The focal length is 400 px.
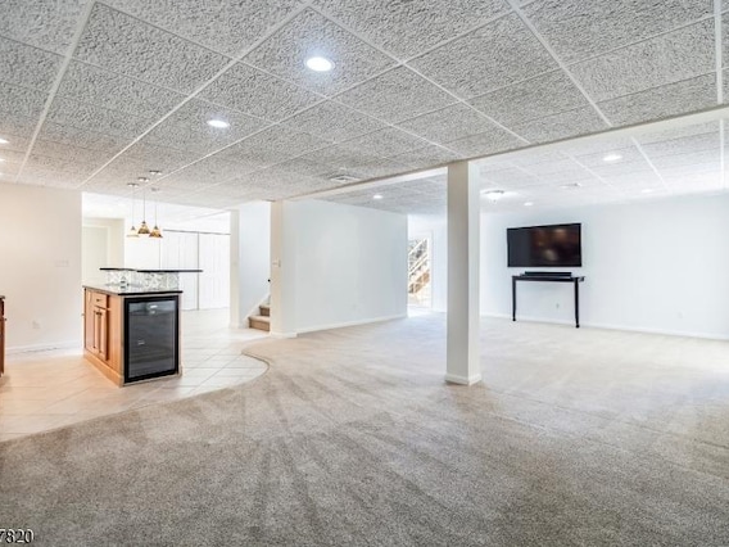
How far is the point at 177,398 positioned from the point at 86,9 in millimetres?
3146

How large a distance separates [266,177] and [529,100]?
3599 millimetres

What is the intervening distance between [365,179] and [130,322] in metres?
3.31

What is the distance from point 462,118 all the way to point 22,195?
21.1 feet

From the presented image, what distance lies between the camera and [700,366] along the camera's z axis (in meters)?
4.94

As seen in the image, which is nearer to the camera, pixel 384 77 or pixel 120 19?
pixel 120 19

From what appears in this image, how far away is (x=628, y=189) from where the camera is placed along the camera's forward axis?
640 cm

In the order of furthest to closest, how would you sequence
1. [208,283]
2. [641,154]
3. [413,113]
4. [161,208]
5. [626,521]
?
[208,283] > [161,208] > [641,154] > [413,113] > [626,521]

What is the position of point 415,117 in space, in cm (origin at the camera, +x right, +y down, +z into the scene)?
(40, -124, 319)

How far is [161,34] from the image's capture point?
2079 millimetres

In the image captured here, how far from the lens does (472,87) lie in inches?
104

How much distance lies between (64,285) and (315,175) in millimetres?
4416

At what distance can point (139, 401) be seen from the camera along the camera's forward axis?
3.82m

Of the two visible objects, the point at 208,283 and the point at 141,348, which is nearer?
the point at 141,348

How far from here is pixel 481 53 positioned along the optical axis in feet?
7.23

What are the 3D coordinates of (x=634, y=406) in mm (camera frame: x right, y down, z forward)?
(2424, 1190, 3556)

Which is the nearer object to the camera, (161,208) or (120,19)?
(120,19)

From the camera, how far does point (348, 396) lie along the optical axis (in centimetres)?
391

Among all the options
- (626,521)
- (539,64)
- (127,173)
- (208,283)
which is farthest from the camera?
(208,283)

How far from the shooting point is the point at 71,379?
4576 mm

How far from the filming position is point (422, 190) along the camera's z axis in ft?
22.2

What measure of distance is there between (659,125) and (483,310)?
7.31m

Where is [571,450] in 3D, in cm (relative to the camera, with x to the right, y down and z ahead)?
(142, 121, 273)
